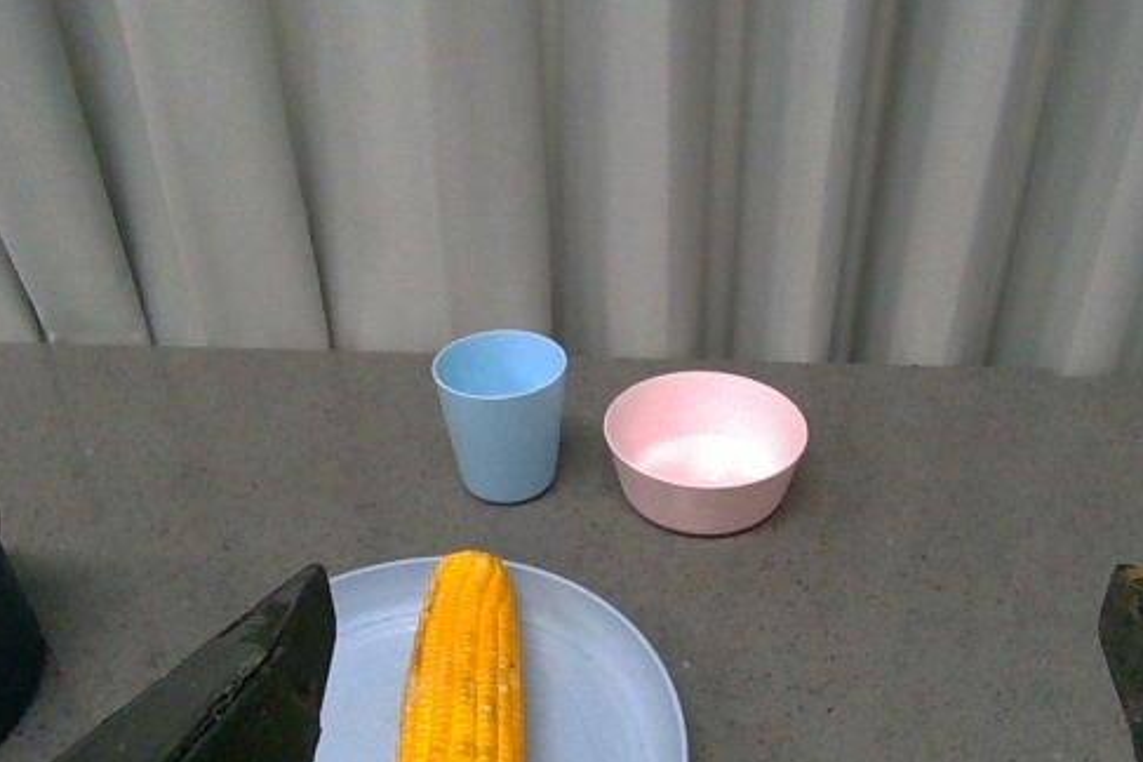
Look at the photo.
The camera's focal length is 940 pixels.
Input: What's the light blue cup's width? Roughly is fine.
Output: 67 mm
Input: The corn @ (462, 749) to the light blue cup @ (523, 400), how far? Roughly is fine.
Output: 210 mm
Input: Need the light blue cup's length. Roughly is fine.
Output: 106 mm
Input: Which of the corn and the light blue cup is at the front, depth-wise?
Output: The corn
